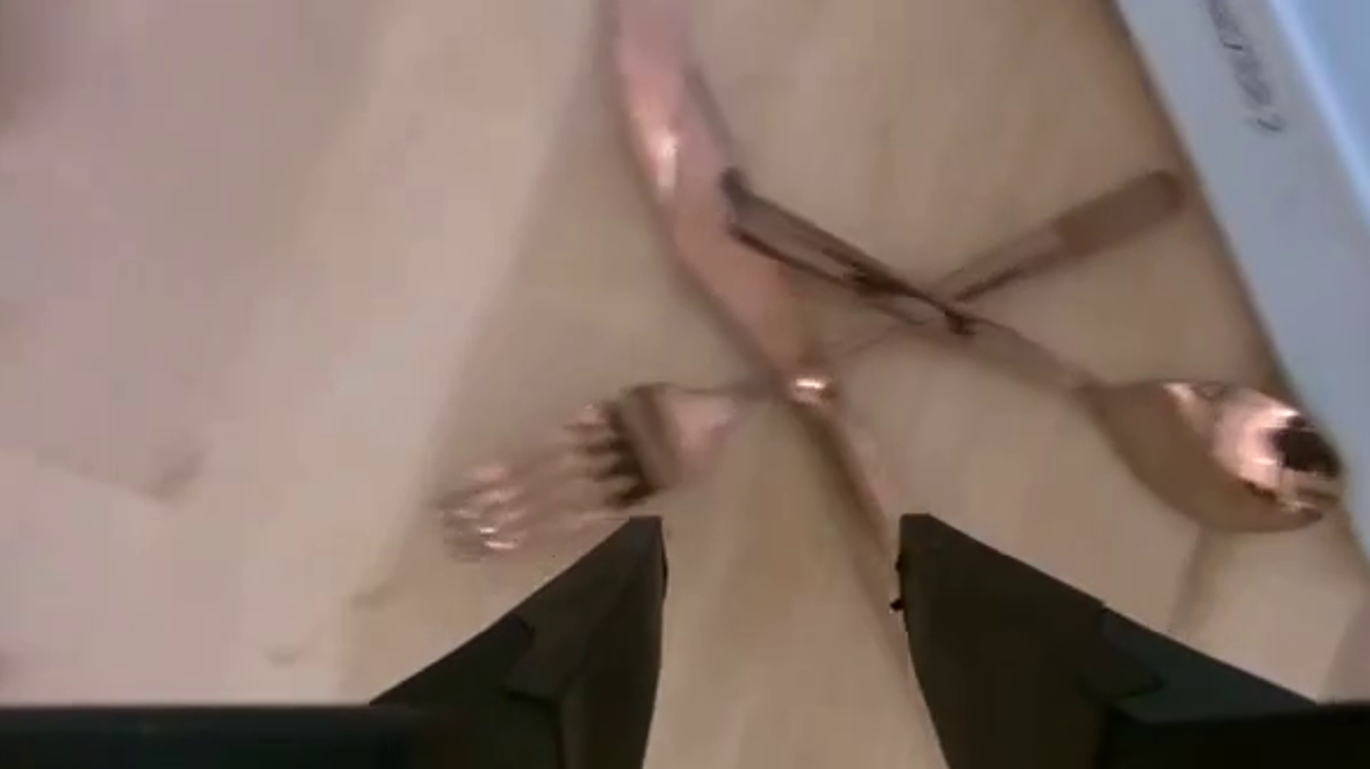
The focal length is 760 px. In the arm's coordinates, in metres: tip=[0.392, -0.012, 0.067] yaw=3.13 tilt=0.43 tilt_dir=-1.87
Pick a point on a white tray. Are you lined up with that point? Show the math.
White tray: at (1299, 80)
Where the gripper would land: (714, 524)
Offset right in the image: about 0.109 m
Offset up in the image: about 0.089 m
Image right, in the arm's axes = (cos(yaw), sin(yaw)) = (cos(3.13), sin(3.13)) = (-1.000, 0.012)
Image up, in the arm's axes = (-sin(yaw), cos(yaw)) = (-0.012, -1.000)
Move = offset right * image right + offset up * image up = 0.109 * (-1.000, 0.012) + 0.089 * (-0.012, -1.000) = (-0.110, -0.088) m
Target = tip + move = (0.392, -0.012) + (-0.110, -0.088) = (0.282, -0.100) m
Distance to move = sqrt((-0.110)^2 + (-0.088)^2) = 0.141 m
Lined up (within 0.02 m)? 0.141 >= 0.02, so no
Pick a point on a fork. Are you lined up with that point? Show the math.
Fork: at (644, 437)
Where the gripper would land: (714, 524)
Offset right in the image: about -0.017 m
Offset up in the image: about 0.021 m
Image right, in the arm's axes = (cos(yaw), sin(yaw)) = (cos(3.13), sin(3.13)) = (-1.000, 0.012)
Image up, in the arm's axes = (-sin(yaw), cos(yaw)) = (-0.012, -1.000)
Move = offset right * image right + offset up * image up = -0.017 * (-1.000, 0.012) + 0.021 * (-0.012, -1.000) = (0.017, -0.021) m
Target = tip + move = (0.392, -0.012) + (0.017, -0.021) = (0.409, -0.033) m
Distance to move = sqrt(0.017^2 + (-0.021)^2) = 0.027 m
Lined up (within 0.02 m)? 0.027 >= 0.02, so no
